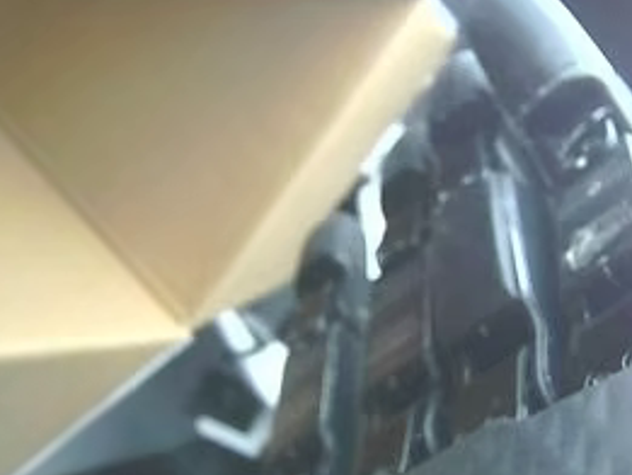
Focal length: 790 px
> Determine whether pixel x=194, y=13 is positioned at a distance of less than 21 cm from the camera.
No.
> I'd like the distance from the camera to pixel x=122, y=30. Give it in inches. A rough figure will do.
12 in from the camera.
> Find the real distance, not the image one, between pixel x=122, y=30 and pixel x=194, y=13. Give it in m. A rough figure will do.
It's about 0.03 m.
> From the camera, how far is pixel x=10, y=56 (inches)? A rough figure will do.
13 in or so.
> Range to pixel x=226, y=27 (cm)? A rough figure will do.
Roughly 28 cm.
